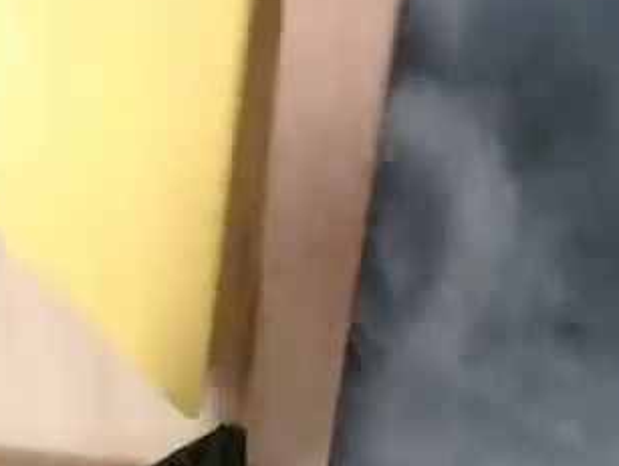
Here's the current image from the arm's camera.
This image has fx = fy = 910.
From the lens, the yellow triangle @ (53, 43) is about 9.2 centimetres away.
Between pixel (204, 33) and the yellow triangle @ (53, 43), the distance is 1.5 centimetres.
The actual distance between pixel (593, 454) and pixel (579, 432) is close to 0.5 centimetres.
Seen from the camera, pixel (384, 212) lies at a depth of 9.7 centimetres.
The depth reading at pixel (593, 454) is 11.5 centimetres.
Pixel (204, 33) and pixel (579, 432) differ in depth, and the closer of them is pixel (204, 33).
